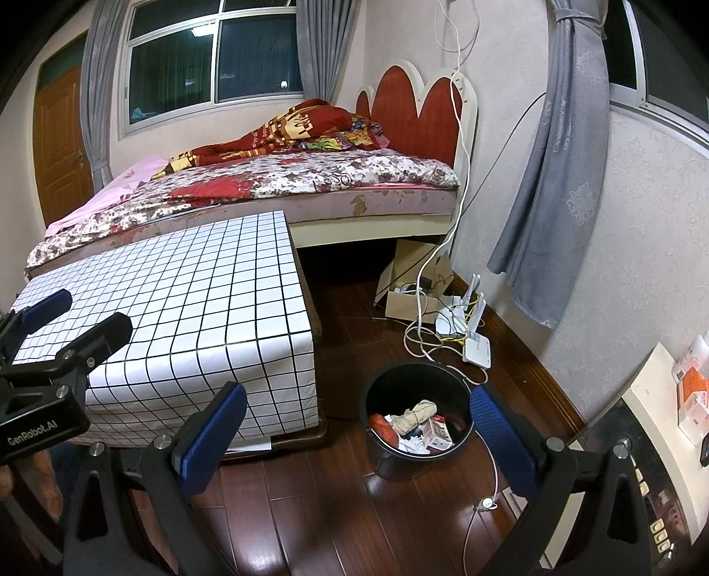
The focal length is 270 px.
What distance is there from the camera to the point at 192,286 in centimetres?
45.4

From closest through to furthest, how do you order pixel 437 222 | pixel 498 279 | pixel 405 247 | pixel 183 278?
pixel 183 278 → pixel 498 279 → pixel 437 222 → pixel 405 247

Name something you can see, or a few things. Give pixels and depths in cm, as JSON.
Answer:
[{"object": "black bin", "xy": [417, 414], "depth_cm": 57.3}, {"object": "dark wood floor", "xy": [337, 514], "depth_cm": 49.8}, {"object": "grid-patterned table", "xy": [177, 310], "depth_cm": 39.6}]

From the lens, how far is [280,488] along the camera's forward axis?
0.54 meters

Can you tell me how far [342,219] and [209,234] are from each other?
1.515ft

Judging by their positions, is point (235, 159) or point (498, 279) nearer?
point (498, 279)

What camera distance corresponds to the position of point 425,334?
39.26 inches

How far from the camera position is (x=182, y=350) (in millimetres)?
327

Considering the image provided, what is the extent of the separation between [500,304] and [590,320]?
40.5 cm

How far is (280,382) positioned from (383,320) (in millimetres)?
685

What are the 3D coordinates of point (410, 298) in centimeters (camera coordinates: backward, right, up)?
(-100.1, 19.9, 2.4)

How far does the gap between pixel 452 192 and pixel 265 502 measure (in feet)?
3.97

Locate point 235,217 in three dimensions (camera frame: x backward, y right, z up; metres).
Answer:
(-0.773, -0.388, 0.280)

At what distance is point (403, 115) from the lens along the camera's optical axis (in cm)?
121.1

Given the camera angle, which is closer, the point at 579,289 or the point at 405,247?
the point at 579,289

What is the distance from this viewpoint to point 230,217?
0.77 meters

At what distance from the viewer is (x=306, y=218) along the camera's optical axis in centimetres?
87.0

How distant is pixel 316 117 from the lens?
134.6 cm
